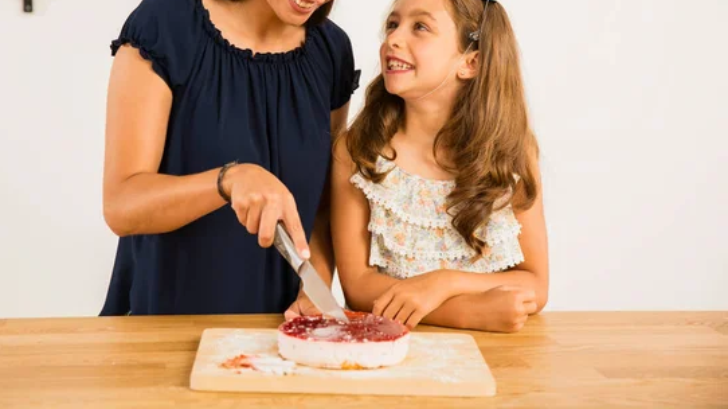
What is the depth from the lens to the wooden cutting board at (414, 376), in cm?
116.9
